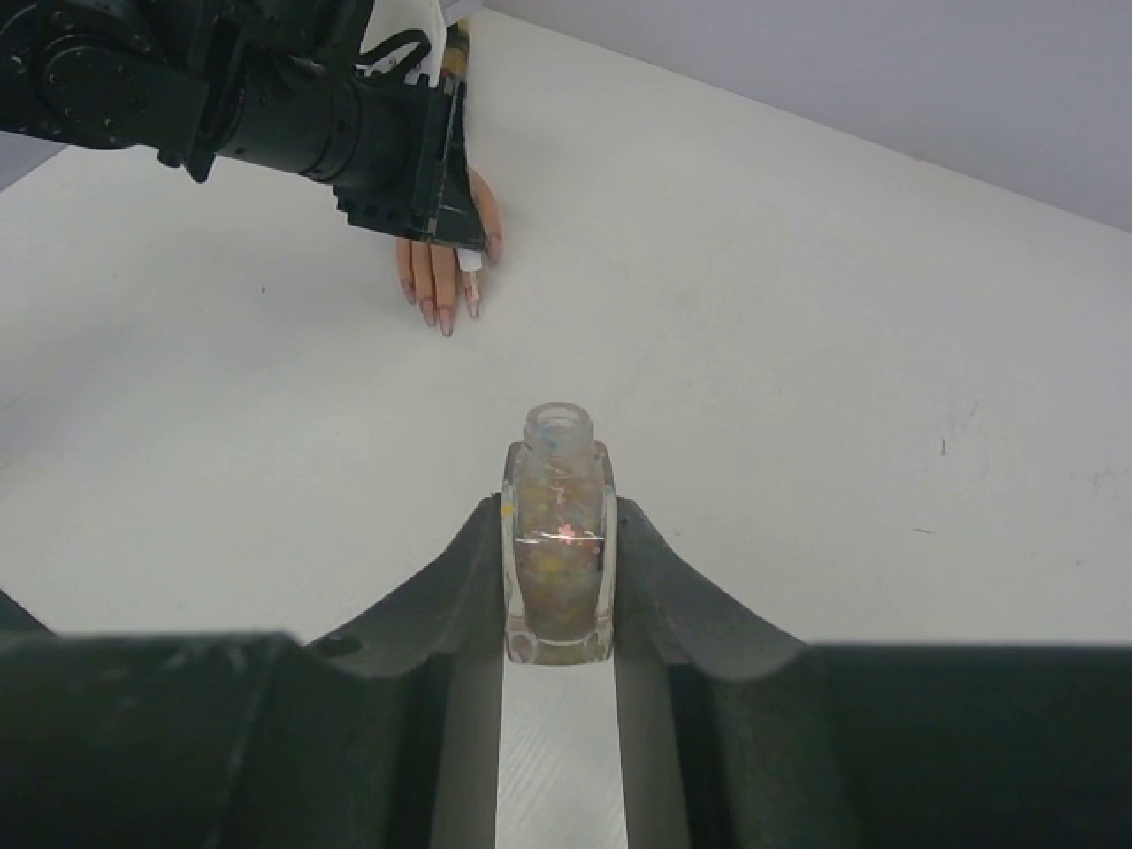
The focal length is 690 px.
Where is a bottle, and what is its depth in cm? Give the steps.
Location: (559, 499)
Endpoints: (558, 404), (558, 664)
Apparent size = 664 - 404 = 260 px
True size ≈ 4.8 cm
Depth = focal length · true size / apparent size = 690 · 4.8 / 260 = 12.7 cm
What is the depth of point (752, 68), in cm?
65.0
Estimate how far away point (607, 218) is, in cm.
59.4
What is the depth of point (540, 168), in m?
0.627
